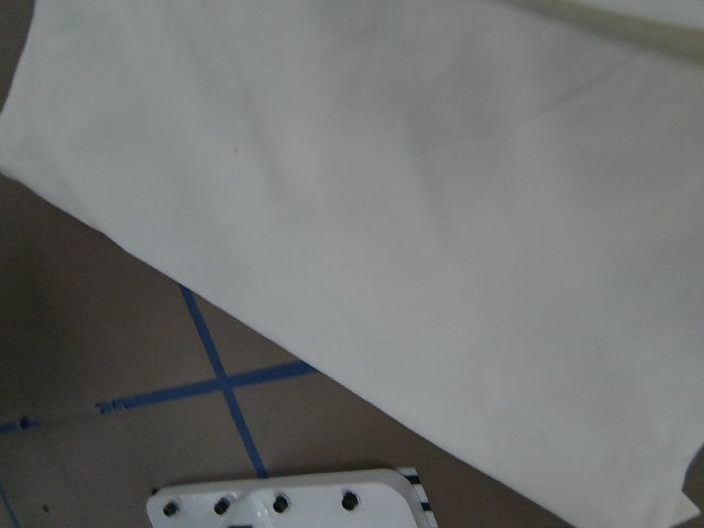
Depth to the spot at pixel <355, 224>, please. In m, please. 0.302 meters
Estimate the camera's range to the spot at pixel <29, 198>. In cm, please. 42.0 centimeters
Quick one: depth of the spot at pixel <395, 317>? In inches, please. 12.0 inches
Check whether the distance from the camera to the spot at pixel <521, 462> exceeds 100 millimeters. Yes
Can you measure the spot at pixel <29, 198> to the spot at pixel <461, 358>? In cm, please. 37.0 centimeters
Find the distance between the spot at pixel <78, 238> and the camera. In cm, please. 40.5 centimeters
